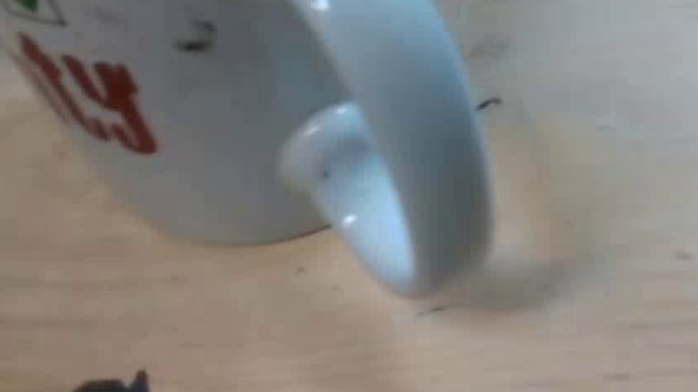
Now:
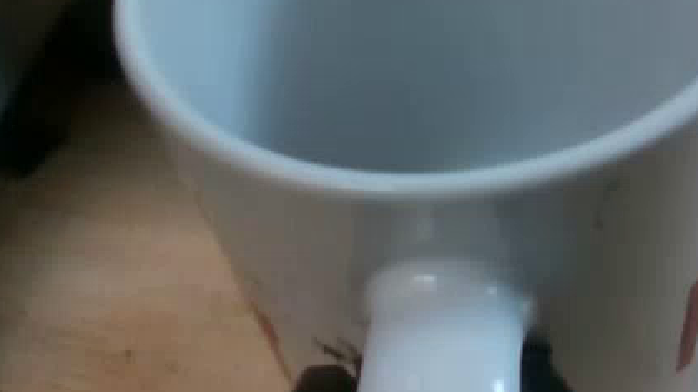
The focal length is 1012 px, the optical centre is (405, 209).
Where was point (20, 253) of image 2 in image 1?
out of view
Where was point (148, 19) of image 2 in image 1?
out of view
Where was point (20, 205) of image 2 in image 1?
out of view
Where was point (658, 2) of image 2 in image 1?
out of view
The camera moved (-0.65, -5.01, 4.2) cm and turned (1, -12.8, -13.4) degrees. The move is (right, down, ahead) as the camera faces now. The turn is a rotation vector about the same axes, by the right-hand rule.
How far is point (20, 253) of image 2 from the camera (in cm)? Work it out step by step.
Same point in image 1: out of view, so can't triangulate
Depth by eye ≈ 23.0 cm
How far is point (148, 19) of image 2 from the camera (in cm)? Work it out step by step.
Same point in image 1: out of view, so can't triangulate
Depth by eye ≈ 12.8 cm
